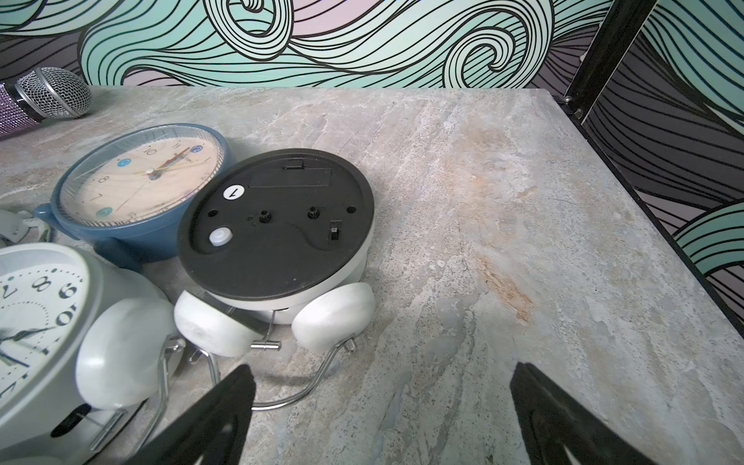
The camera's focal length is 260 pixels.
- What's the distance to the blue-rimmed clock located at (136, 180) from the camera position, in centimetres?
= 21.9
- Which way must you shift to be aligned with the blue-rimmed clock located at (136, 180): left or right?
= left
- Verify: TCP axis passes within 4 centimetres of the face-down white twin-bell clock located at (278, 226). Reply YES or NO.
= NO.
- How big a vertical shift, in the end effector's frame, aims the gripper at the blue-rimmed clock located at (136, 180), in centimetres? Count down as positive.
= -2.4
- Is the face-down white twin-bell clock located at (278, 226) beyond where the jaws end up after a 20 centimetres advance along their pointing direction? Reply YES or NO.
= NO.
